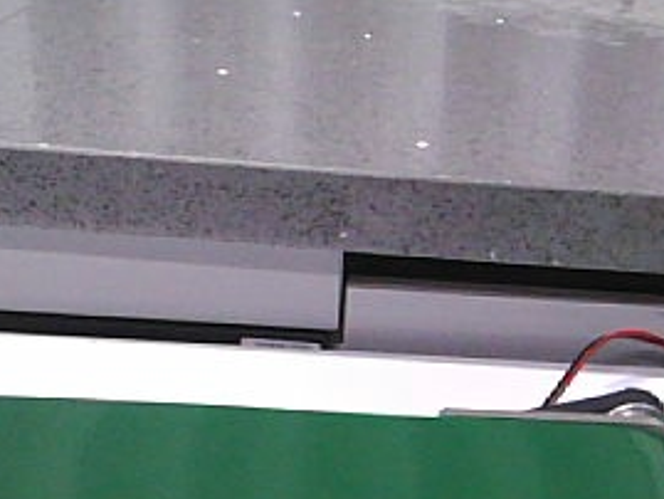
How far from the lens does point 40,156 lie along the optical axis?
21.66 inches

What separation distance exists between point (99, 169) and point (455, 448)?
0.24 meters

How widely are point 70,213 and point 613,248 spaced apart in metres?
0.24

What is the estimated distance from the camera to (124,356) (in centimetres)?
56.3

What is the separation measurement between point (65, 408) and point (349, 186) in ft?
0.65

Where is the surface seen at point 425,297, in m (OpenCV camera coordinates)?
(0.045, 0.023, 0.577)

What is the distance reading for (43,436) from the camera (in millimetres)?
372

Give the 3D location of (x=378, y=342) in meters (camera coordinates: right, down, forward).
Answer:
(0.023, 0.045, 0.587)

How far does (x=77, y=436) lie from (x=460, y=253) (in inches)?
9.05

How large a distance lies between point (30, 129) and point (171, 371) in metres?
0.13

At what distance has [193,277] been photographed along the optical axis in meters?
0.58

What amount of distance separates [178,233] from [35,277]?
0.240 ft

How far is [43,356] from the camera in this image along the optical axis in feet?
1.84

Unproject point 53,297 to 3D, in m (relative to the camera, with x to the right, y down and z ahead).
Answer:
(-0.129, 0.023, 0.583)

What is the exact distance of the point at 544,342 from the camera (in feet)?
1.91

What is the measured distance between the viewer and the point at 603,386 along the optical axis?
55.1 cm

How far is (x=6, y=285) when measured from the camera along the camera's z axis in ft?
1.91

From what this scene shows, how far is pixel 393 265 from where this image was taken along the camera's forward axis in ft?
1.90
